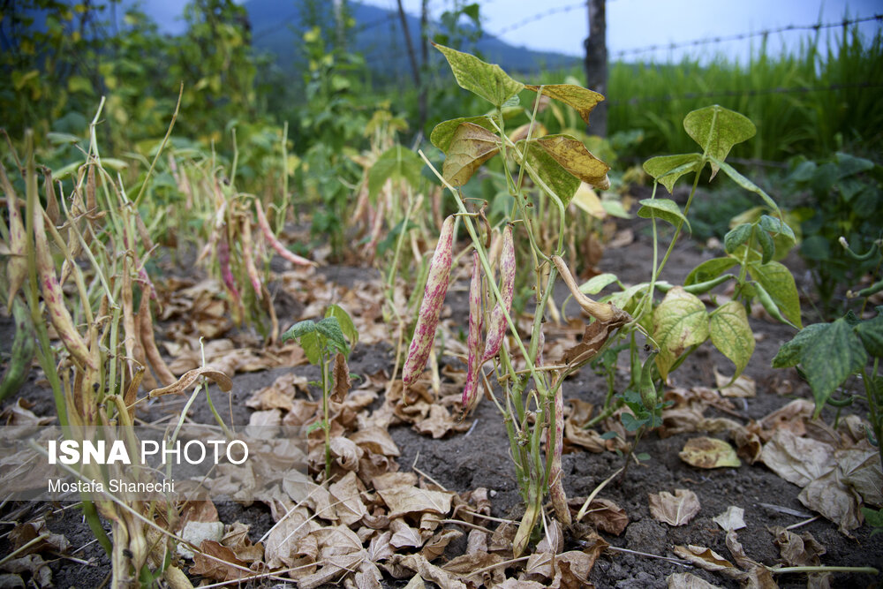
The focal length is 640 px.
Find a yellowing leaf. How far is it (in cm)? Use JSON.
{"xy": [678, 327], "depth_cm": 54.5}
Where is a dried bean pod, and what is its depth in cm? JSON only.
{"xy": [430, 305], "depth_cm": 47.5}
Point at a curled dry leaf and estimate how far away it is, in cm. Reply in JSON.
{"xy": [193, 380], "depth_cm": 50.2}
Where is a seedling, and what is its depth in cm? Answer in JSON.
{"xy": [324, 356], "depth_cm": 61.5}
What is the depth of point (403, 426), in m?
0.75
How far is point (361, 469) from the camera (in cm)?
65.9
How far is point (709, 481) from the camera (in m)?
0.64
